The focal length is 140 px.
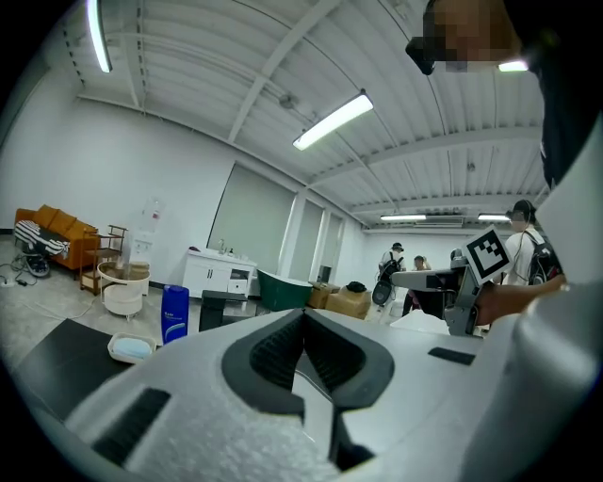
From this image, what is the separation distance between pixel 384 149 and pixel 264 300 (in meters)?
3.367

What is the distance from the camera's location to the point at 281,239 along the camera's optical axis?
329.1cm

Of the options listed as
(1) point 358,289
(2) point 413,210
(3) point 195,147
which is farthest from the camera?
(2) point 413,210

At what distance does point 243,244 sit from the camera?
8.998 feet

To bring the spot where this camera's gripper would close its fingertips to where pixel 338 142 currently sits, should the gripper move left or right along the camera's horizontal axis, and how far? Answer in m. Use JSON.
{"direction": "right", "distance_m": 0.598}

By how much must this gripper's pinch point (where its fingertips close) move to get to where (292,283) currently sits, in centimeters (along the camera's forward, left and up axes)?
(243.0, 17.7, -76.9)

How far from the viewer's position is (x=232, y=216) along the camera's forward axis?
2.587 meters

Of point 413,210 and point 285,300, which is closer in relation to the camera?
point 285,300

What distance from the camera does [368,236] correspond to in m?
4.988

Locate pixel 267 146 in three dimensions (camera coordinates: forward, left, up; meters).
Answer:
(2.476, 0.683, 1.842)

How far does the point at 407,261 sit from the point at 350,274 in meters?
1.915

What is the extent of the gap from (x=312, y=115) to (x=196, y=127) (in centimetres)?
205.4

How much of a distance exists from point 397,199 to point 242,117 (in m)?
3.706

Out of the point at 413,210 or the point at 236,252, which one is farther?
the point at 413,210

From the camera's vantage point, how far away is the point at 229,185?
251.1cm

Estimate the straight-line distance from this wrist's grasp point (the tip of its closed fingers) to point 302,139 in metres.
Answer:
2.163

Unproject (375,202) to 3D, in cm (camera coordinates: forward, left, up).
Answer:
(369.2, -208.4, 103.3)

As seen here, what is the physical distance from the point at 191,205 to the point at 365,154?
3.123 m

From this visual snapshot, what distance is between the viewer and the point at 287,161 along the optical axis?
2.870 m

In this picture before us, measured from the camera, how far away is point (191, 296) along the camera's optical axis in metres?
1.652

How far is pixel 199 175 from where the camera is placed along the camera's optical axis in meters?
2.092

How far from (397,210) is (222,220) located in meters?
4.092

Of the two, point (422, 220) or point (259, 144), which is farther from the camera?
point (422, 220)

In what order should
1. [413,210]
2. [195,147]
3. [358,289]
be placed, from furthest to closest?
[413,210]
[358,289]
[195,147]

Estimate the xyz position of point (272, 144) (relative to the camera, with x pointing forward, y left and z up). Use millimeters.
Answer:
(2396, 553, 1818)

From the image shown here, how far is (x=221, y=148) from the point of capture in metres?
2.275

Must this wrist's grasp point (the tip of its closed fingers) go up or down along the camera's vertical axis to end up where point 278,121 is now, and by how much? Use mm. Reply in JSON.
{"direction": "up", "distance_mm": 1897}
